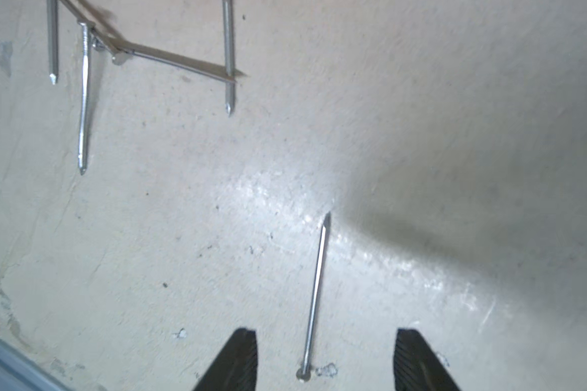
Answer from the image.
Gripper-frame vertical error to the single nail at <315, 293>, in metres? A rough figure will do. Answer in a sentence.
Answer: In the gripper frame, the vertical correction needed to align with the single nail at <315, 293> is 0.03 m down.
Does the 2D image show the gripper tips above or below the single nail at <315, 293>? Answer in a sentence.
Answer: In the 2D image, the gripper tips are below the single nail at <315, 293>.
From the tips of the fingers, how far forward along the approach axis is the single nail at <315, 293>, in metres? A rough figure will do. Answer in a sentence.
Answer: The forward offset of the single nail at <315, 293> from the gripper's fingertips along the tool axis is 0.05 m.
